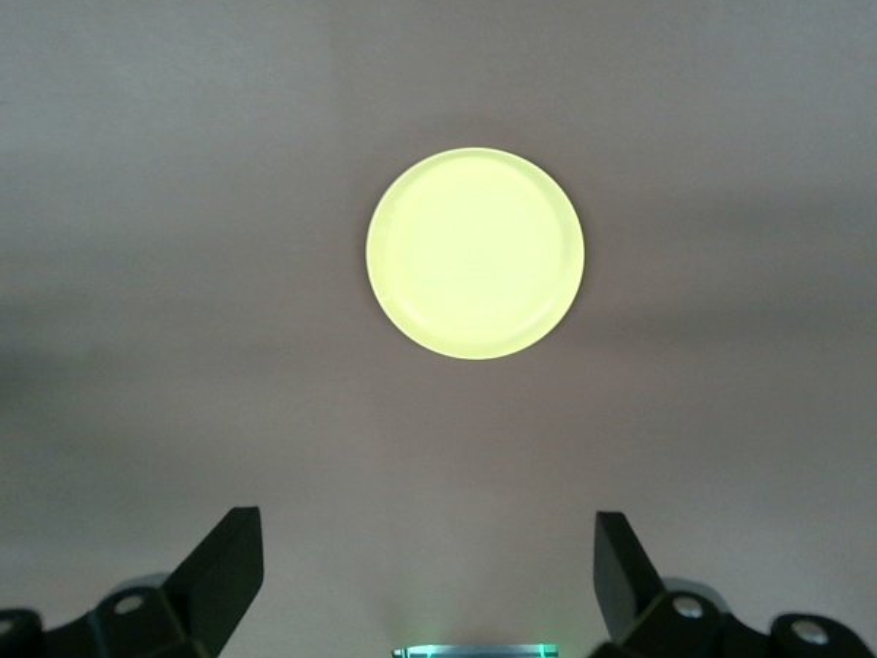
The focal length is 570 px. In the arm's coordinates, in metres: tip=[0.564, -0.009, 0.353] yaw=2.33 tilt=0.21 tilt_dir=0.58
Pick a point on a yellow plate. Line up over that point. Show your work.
Yellow plate: at (475, 244)
Spot straight below the gripper: (470, 259)
Error right in the image: about 0.005 m
Error up in the image: about 0.013 m
Image right, in the arm's axes = (cos(yaw), sin(yaw)) = (cos(2.33), sin(2.33)) = (-0.688, 0.725)
Image up, in the arm's axes = (-sin(yaw), cos(yaw)) = (-0.725, -0.688)
Move = error right * image right + error up * image up = 0.005 * (-0.688, 0.725) + 0.013 * (-0.725, -0.688) = (-0.013, -0.005) m
Target = tip + move = (0.564, -0.009) + (-0.013, -0.005) = (0.551, -0.014) m
Length of the move = sqrt((-0.013)^2 + (-0.005)^2) = 0.014 m
Lined up already (within 0.02 m)? 0.014 < 0.02, so yes
